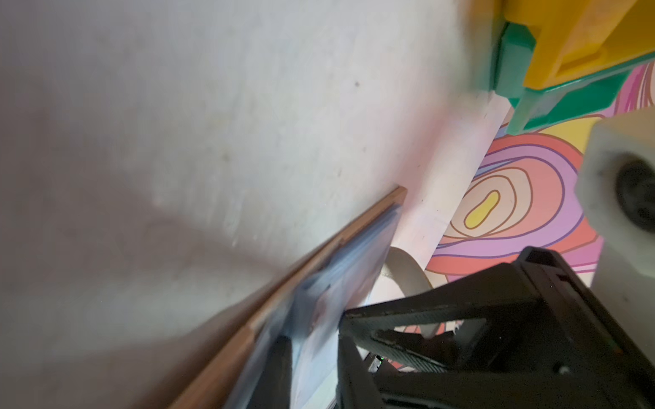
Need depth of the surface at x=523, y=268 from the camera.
About 14 cm

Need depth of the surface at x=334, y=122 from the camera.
About 6 cm

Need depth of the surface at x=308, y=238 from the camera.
About 8 cm

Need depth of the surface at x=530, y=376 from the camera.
About 10 cm

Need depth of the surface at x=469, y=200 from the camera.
About 65 cm

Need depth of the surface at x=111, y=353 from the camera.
About 4 cm

